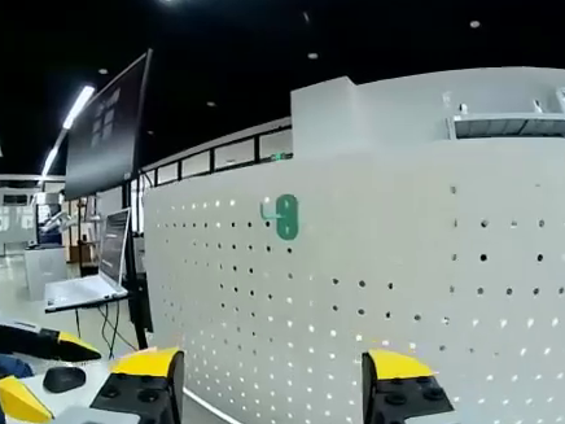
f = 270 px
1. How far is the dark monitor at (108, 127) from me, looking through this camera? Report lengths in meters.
0.644
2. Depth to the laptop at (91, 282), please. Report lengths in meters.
0.765
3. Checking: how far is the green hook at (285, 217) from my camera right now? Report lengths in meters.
0.273
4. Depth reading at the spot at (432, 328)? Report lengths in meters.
0.187
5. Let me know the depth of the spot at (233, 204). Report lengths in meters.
0.316
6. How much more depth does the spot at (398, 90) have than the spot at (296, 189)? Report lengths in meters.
2.212
